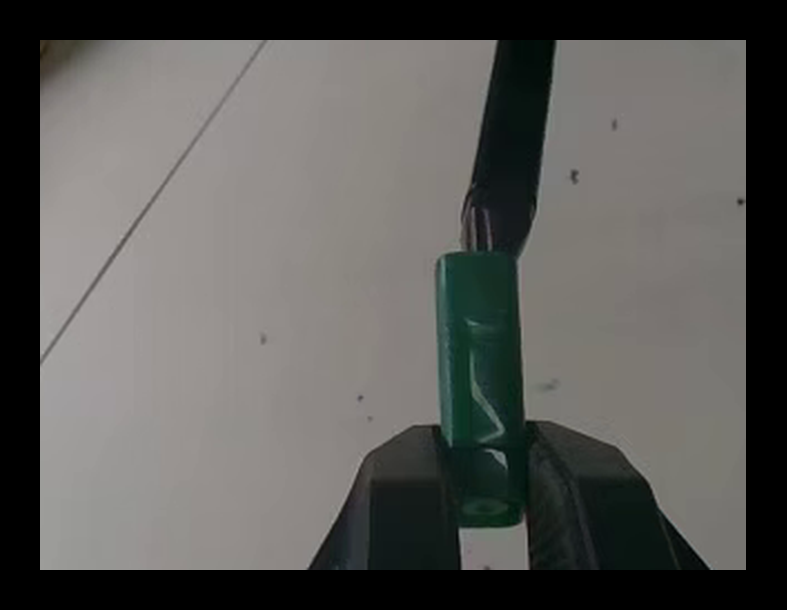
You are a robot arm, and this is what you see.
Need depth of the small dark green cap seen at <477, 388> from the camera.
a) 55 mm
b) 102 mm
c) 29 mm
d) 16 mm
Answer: b
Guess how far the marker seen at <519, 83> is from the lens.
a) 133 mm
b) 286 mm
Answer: a
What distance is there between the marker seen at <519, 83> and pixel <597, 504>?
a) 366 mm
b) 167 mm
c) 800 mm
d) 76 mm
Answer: d
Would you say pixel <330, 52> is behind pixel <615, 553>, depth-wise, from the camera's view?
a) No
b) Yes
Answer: b
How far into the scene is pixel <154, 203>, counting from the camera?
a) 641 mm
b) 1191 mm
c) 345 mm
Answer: c
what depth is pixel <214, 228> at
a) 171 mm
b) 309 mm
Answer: b
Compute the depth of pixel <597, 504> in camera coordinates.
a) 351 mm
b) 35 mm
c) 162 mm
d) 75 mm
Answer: d
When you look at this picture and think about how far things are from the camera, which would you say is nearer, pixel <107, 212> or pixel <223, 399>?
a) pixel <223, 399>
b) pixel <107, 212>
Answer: a
